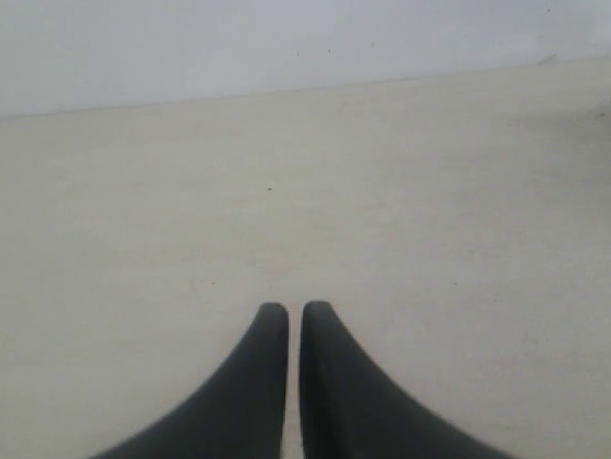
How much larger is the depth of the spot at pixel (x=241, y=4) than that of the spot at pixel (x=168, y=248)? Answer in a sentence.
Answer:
The spot at pixel (x=241, y=4) sits 7.2 inches further back.
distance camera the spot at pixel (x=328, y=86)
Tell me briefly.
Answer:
Around 26.7 inches.
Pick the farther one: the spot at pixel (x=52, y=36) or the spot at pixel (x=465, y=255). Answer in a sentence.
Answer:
The spot at pixel (x=52, y=36) sits farther back.
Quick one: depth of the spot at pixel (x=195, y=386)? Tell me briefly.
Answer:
Maybe 12.5 inches.
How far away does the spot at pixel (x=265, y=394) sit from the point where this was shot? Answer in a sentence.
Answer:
The spot at pixel (x=265, y=394) sits about 3.0 inches away.
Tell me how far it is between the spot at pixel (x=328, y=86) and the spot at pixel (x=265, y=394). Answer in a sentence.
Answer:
They're about 25.1 inches apart.
